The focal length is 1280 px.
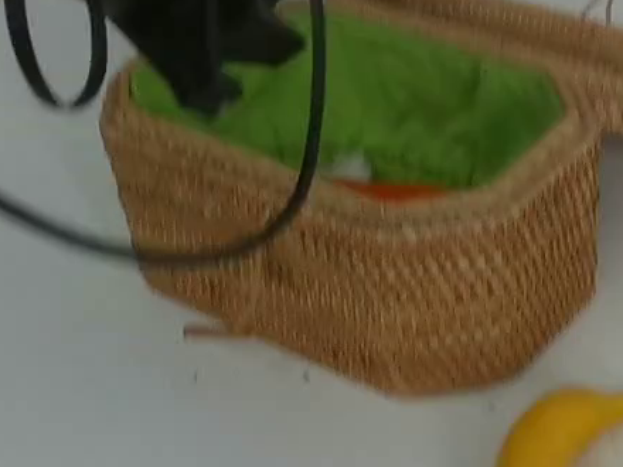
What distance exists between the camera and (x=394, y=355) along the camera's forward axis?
64.1cm

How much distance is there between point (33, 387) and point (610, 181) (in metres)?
0.37

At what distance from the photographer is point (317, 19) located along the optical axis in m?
0.74

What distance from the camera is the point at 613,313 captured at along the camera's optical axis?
27.71 inches

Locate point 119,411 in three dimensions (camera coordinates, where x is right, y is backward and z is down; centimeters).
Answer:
(-10.5, -70.1, 9.8)

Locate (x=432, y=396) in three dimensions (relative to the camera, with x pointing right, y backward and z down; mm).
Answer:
(64, -671, 86)

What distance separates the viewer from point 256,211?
647 mm

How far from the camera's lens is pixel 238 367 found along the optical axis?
2.344 ft

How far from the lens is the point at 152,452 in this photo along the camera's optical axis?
673 mm

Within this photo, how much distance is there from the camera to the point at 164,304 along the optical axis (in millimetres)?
770

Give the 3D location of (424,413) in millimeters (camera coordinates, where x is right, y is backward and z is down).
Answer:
(59, -663, 94)

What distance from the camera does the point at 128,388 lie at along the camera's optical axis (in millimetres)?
715

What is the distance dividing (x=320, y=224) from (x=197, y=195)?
0.09 metres

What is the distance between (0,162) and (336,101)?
0.29 meters

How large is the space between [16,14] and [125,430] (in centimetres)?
27.2

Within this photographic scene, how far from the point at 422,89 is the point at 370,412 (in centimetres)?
18.6

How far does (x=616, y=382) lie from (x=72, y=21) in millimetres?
595

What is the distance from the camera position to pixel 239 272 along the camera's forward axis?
2.263 ft
